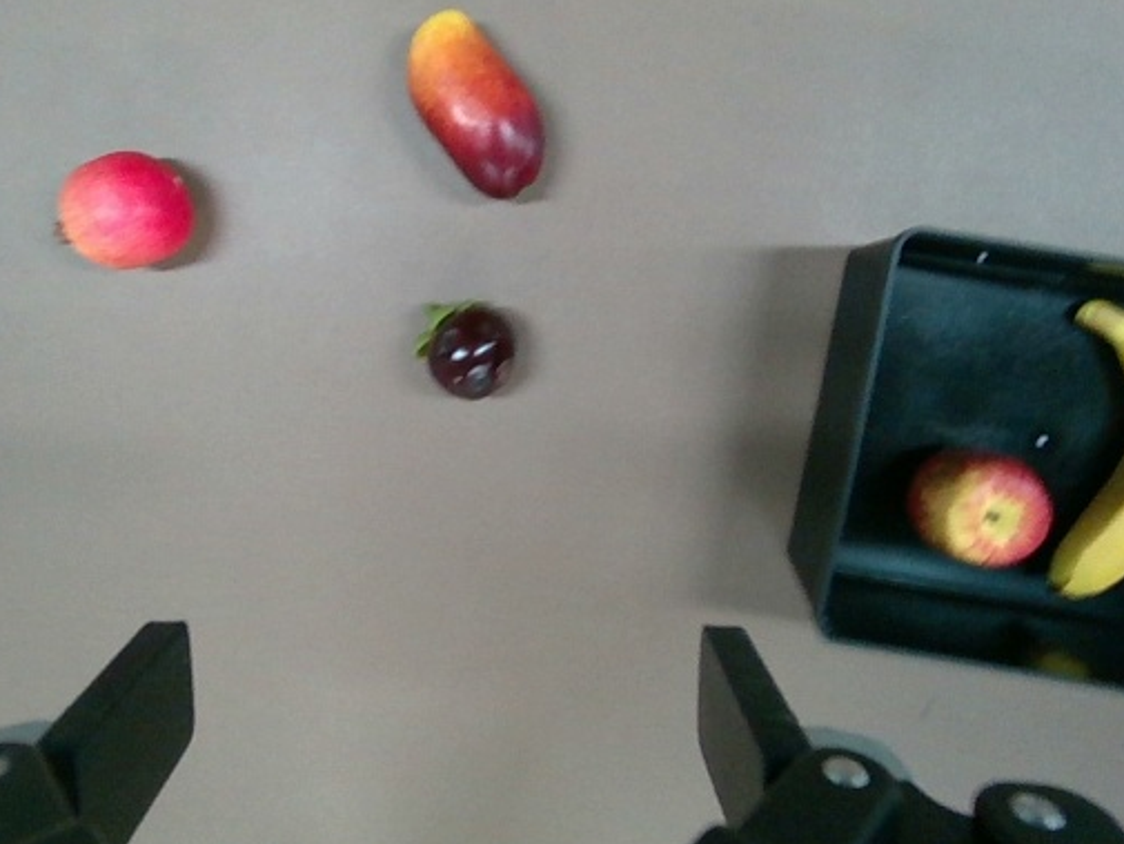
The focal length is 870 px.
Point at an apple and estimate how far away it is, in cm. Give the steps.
Pixel: (978, 506)
Endpoints: (969, 561), (991, 452)
Apparent size = √((991 − 969)² + (561 − 452)²) = 111 px
True size ≈ 6.8 cm
Distance = focal length × true size / apparent size = 870 × 6.8 / 111 = 53.3 cm
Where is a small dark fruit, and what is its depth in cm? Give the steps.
Pixel: (470, 344)
Endpoints: (457, 394), (477, 300)
Apparent size = √((477 − 457)² + (394 − 300)²) = 96 px
True size ≈ 6.2 cm
Distance = focal length × true size / apparent size = 870 × 6.2 / 96 = 56.2 cm
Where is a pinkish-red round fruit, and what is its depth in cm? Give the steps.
Pixel: (123, 205)
Endpoints: (126, 152), (126, 268)
Apparent size = 268 − 152 = 116 px
True size ≈ 7.2 cm
Distance = focal length × true size / apparent size = 870 × 7.2 / 116 = 54.0 cm
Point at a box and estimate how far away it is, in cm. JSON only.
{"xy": [960, 346], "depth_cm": 56.8}
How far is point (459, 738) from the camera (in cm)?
62.7
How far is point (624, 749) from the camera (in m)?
0.620
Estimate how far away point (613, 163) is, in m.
0.570
